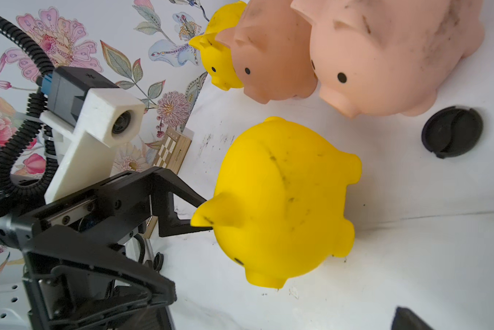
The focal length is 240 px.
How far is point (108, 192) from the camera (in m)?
0.18
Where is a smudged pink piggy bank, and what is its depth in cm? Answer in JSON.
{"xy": [395, 29], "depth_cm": 13.9}
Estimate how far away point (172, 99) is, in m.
0.67
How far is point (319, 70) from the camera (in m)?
0.18
